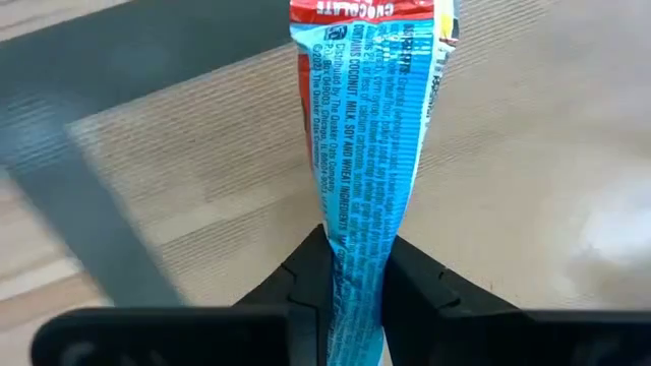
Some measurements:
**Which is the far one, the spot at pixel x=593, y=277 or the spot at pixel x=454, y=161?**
Farther: the spot at pixel x=593, y=277

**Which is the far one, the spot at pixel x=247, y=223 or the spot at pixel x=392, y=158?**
Farther: the spot at pixel x=247, y=223

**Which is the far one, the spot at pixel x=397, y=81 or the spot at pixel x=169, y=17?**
Farther: the spot at pixel x=169, y=17

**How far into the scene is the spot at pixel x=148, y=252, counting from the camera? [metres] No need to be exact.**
The camera is 0.13 meters from the spot at pixel x=148, y=252.

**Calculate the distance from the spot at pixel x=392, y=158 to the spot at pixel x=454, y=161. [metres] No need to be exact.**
Around 0.09 meters, point to point.

